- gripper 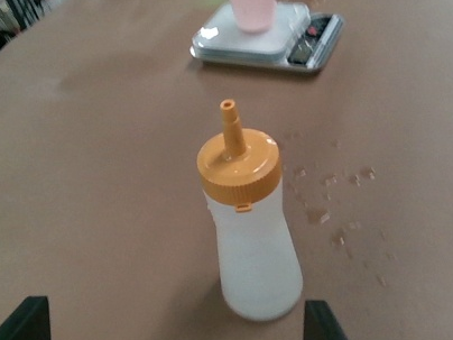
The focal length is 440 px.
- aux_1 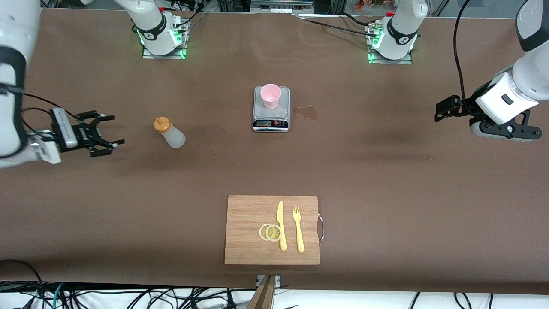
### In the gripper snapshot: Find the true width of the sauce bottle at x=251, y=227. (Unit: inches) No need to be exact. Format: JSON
{"estimate_in": 2}

